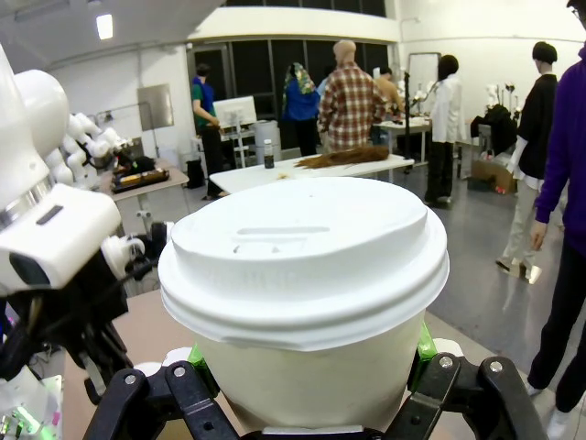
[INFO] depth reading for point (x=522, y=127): 5.9 feet
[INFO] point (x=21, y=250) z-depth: 0.4 feet
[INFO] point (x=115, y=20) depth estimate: 10.5 feet
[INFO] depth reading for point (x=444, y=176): 11.6 feet
